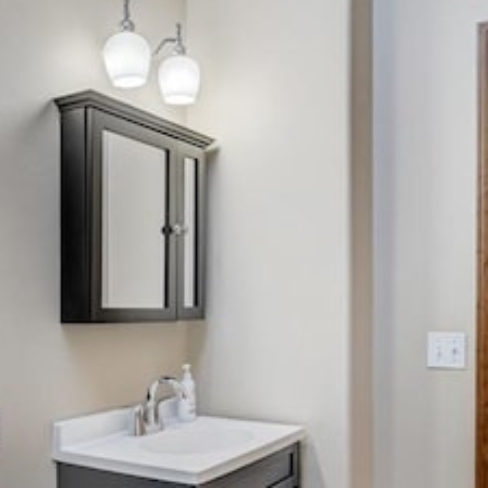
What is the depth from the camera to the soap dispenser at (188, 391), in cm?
239.5
